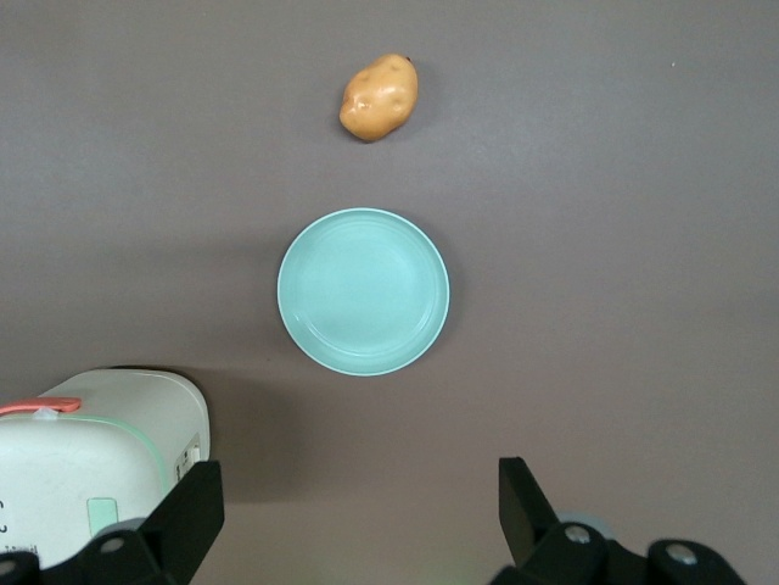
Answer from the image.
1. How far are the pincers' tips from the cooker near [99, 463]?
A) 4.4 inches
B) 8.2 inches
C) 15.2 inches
C)
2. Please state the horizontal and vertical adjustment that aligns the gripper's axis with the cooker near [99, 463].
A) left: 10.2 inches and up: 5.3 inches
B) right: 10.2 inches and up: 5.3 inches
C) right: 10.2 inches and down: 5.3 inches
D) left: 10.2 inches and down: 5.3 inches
D)
